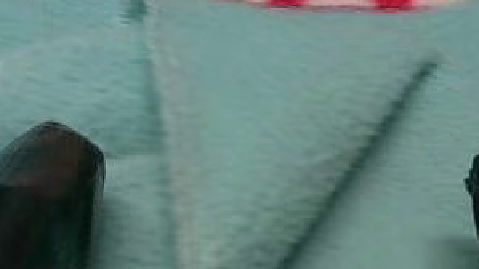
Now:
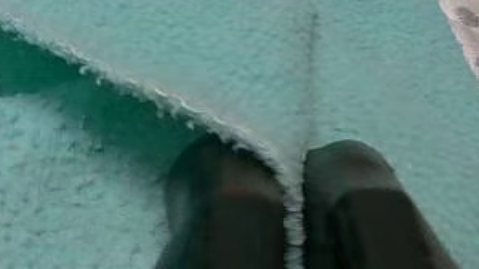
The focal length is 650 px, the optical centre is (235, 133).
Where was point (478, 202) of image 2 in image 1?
out of view
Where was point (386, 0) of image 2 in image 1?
out of view
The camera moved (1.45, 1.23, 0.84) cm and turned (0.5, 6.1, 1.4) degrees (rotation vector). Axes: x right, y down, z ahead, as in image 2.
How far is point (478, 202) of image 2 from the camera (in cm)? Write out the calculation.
Match in image 1: out of view, so can't triangulate
Depth ≈ 12.5 cm
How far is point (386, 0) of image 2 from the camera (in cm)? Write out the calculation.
Match in image 1: out of view, so can't triangulate
Depth ≈ 16.4 cm
